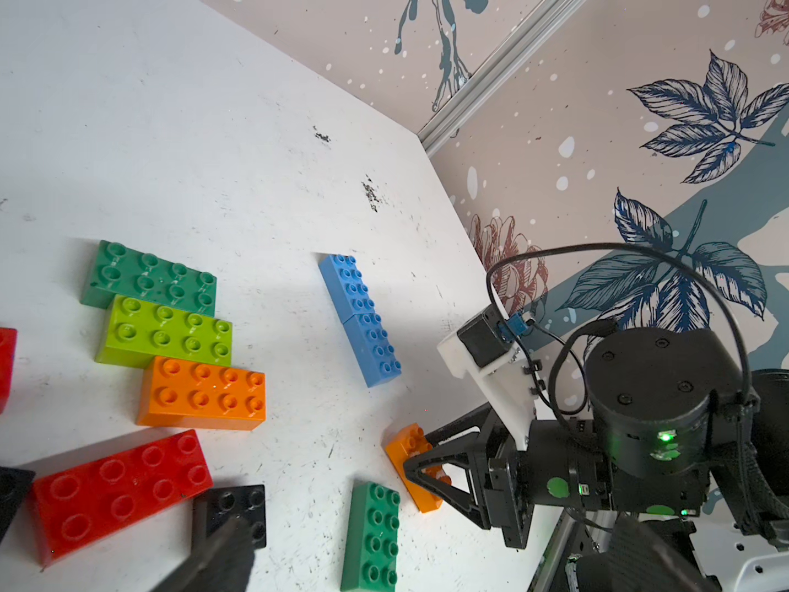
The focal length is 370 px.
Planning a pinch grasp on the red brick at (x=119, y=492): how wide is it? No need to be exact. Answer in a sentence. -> Edge to edge, the red brick at (x=119, y=492) spans 3 centimeters.
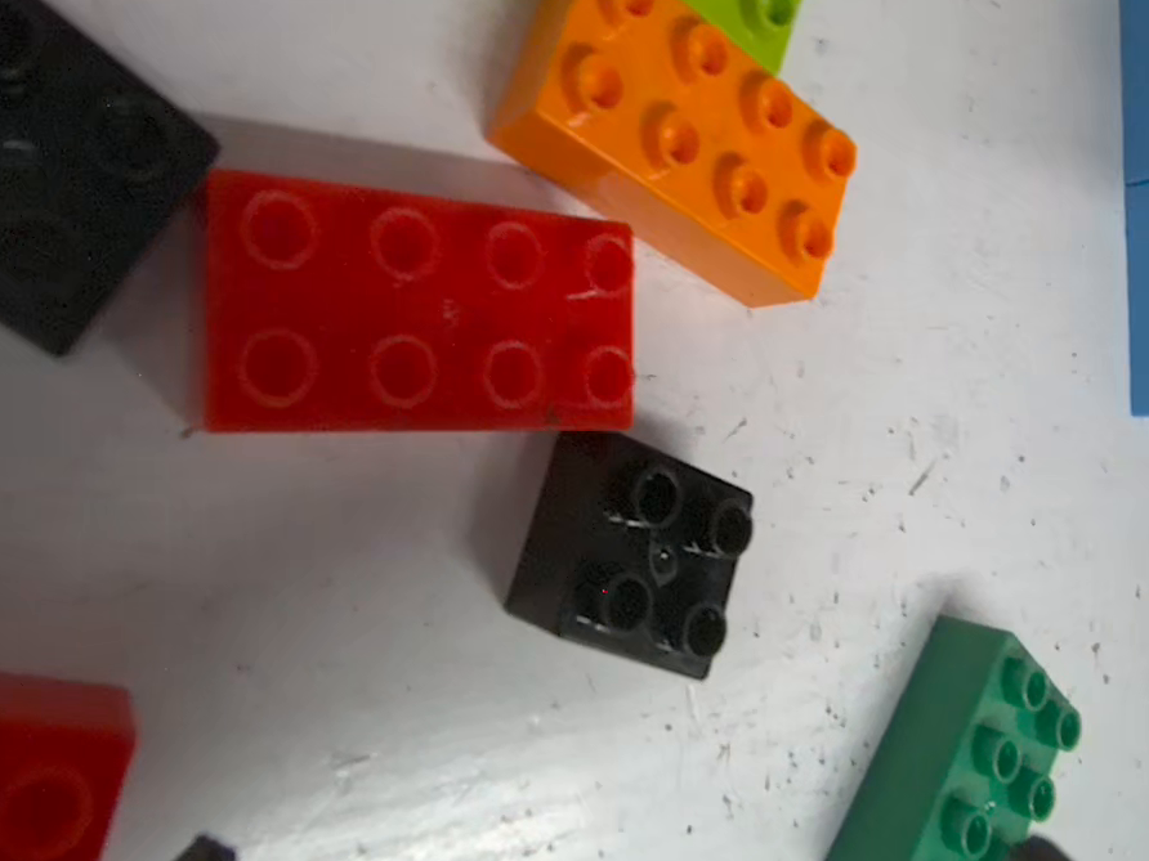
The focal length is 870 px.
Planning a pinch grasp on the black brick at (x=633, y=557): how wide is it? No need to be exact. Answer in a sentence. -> Edge to edge, the black brick at (x=633, y=557) spans 4 centimeters.
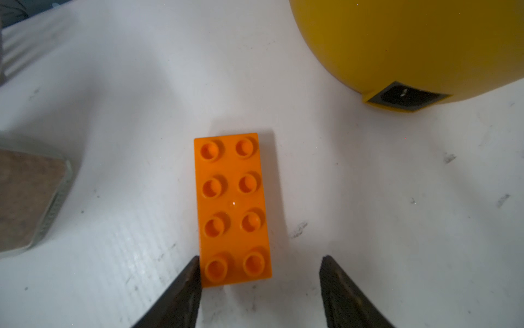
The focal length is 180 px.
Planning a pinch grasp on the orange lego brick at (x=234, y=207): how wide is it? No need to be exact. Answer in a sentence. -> Edge to edge, the orange lego brick at (x=234, y=207) spans 3 centimeters.
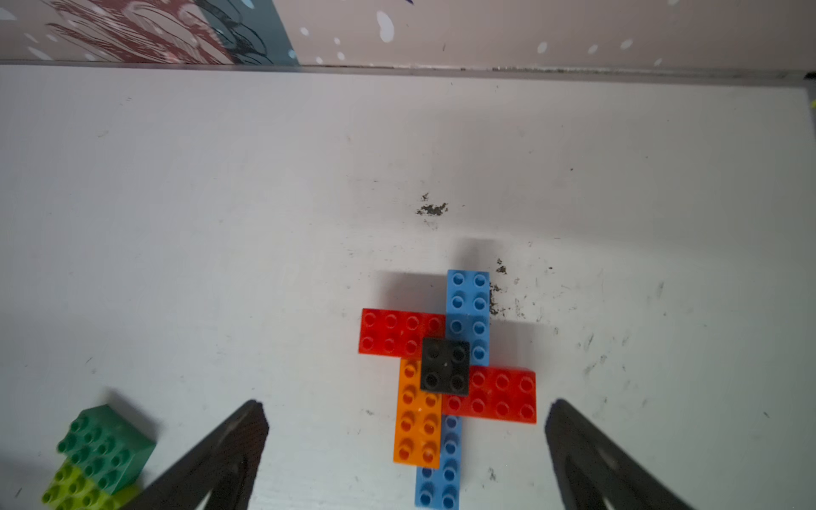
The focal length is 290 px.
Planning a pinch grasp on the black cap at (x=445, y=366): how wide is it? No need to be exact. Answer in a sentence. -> Edge to edge, the black cap at (x=445, y=366) spans 3 centimeters.
